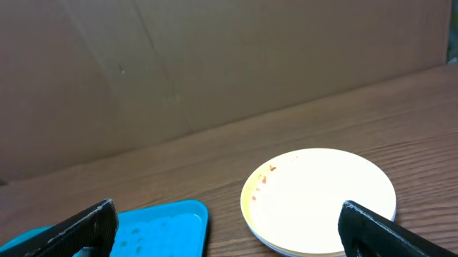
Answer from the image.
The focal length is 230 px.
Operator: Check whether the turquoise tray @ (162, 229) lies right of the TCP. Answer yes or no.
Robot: No
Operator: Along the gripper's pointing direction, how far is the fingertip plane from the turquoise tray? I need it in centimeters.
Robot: 18.6 centimeters more.
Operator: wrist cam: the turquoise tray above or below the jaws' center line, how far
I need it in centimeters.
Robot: Estimate: 22.0 centimeters down.
